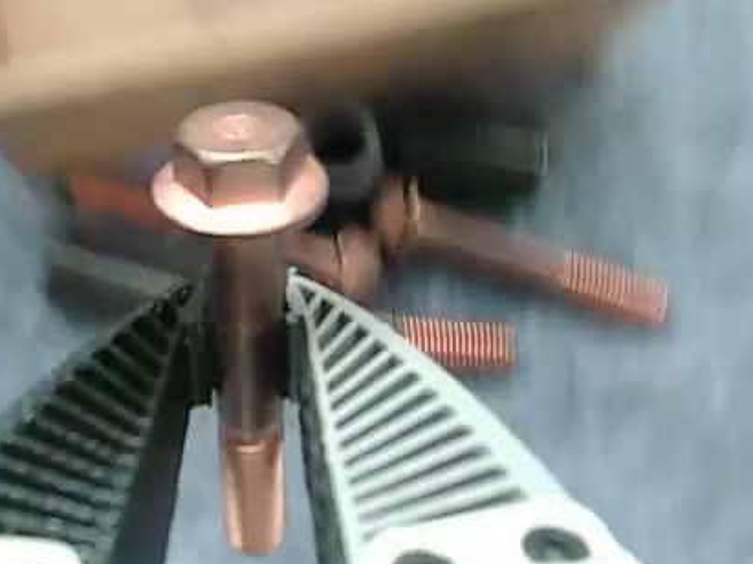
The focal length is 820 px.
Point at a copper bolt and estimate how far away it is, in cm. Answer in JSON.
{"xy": [411, 222], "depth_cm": 19.0}
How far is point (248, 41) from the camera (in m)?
0.157
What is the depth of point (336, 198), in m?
0.182
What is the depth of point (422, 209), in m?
0.194
